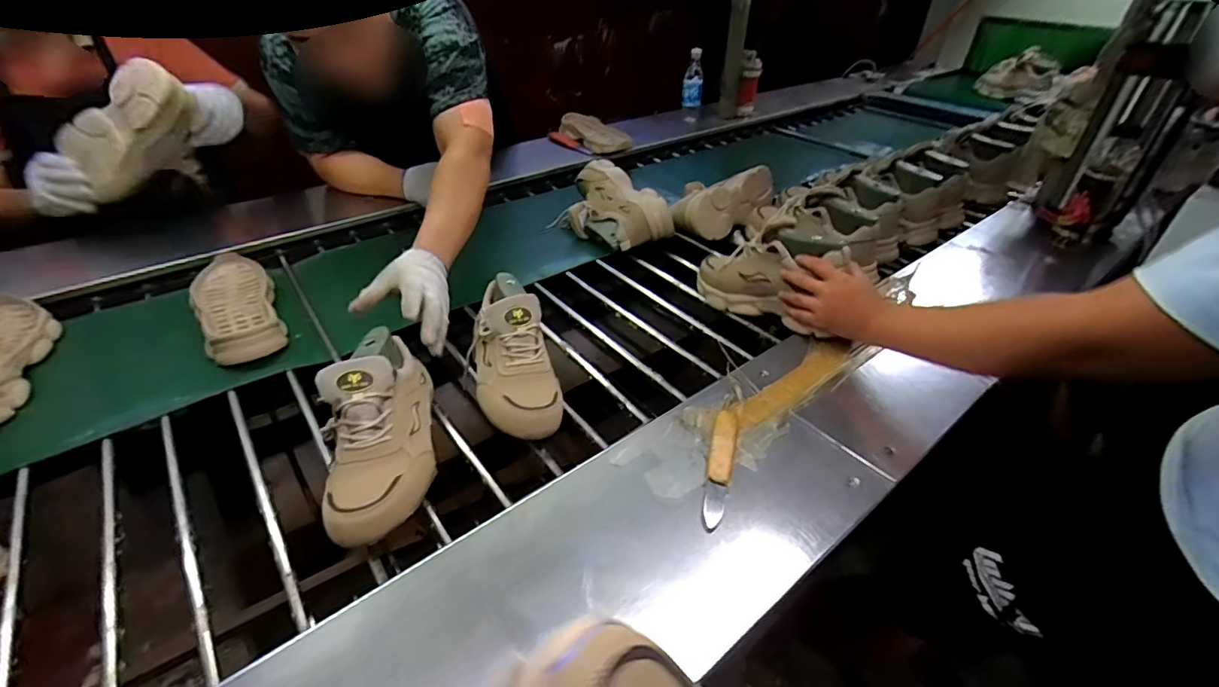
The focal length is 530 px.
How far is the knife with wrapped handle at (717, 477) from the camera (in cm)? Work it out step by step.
Opposite edges: (730, 406), (708, 531)
Physical span parallel to the image plane ≈ 14.3 cm
Span in pixels = √((730 - 708)² + (531 - 406)²) = 127 px
Depth = focal length × physical span / span in pixels = 530 × 14.3 / 127 = 59.7 cm
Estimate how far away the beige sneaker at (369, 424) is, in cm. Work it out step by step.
Opposite edges: (370, 330), (380, 540)
Physical span parallel to the image plane ≈ 23.6 cm
Span in pixels = √((380 - 370)² + (540 - 330)²) = 210 px
Depth = focal length × physical span / span in pixels = 530 × 23.6 / 210 = 59.6 cm
